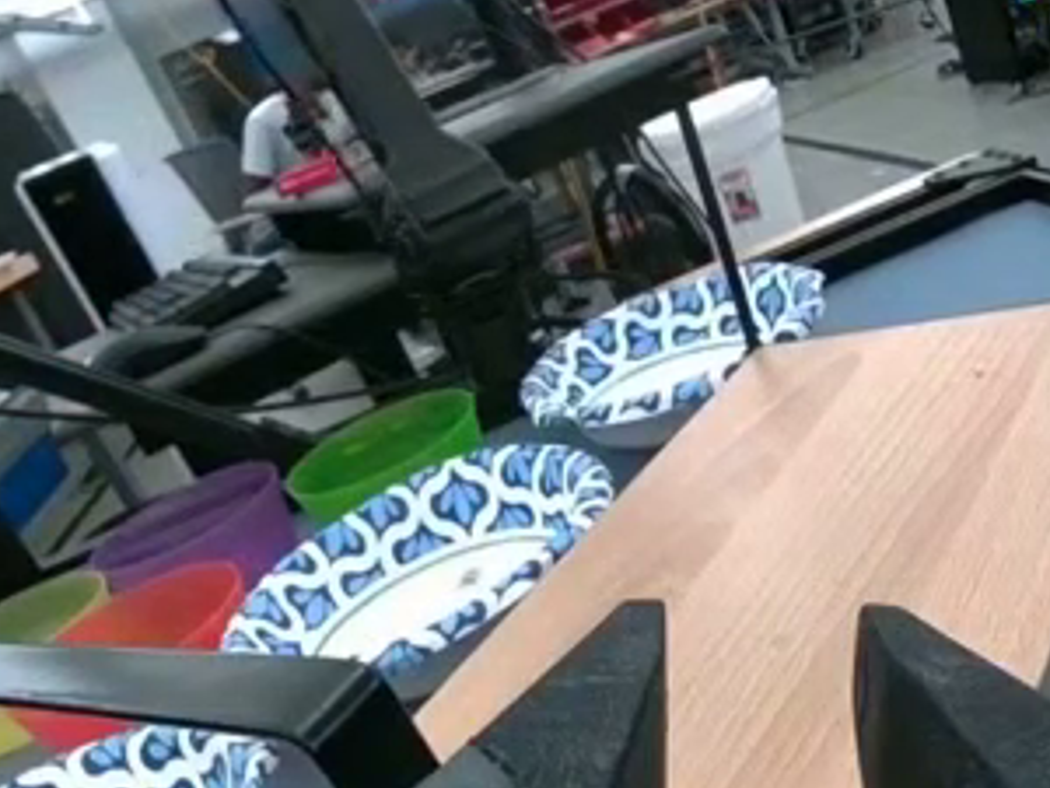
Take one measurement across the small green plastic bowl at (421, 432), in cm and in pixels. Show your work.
Actual size ≈ 12.0 cm
Edges: (296, 495), (473, 404)
Apparent size = √((473 − 296)² + (495 − 404)²) = 199 px
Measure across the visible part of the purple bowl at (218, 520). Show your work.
Actual size ≈ 11.3 cm
Edges: (112, 589), (284, 503)
Apparent size = √((284 − 112)² + (589 − 503)²) = 192 px
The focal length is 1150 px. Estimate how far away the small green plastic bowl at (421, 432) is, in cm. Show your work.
Distance = focal length × actual size ÷ apparent size = 1150 × 12.0 ÷ 199 = 69.3 cm
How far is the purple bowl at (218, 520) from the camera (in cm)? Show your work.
Distance = focal length × actual size ÷ apparent size = 1150 × 11.3 ÷ 192 = 67.7 cm
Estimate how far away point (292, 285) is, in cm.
128.3
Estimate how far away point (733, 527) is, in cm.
43.7
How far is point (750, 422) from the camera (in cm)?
51.9
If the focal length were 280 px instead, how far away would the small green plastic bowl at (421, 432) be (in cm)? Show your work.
Distance = focal length × actual size ÷ apparent size = 280 × 12.0 ÷ 199 = 16.9 cm
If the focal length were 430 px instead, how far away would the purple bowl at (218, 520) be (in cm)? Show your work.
Distance = focal length × actual size ÷ apparent size = 430 × 11.3 ÷ 192 = 25.3 cm
